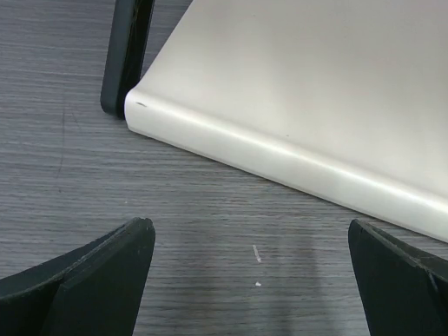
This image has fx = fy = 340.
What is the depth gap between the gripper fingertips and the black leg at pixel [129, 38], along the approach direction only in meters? ~0.113 metres
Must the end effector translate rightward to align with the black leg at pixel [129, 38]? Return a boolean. False
